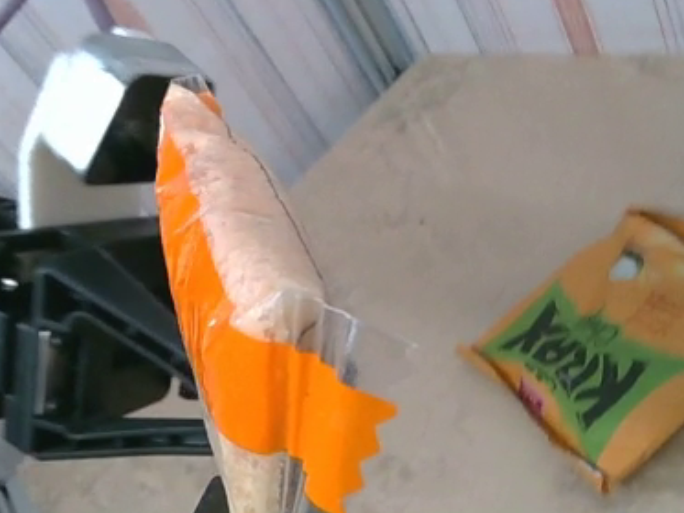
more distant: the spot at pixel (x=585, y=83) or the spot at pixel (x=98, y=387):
The spot at pixel (x=585, y=83)
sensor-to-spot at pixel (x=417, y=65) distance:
928 mm
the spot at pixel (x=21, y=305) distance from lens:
204 mm
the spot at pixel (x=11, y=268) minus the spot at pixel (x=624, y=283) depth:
-281 mm
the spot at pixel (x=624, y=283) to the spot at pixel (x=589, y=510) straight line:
146 mm
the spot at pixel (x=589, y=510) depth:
427 mm
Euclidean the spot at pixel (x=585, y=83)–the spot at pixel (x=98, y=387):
623 mm
